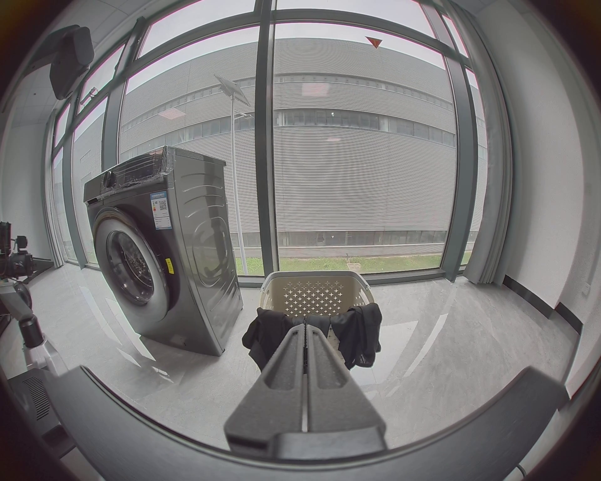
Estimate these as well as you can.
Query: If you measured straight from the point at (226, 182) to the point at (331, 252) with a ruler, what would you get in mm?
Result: 855
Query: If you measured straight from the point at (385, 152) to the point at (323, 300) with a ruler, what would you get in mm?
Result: 979
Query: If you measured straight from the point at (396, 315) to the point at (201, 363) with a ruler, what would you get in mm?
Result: 1036
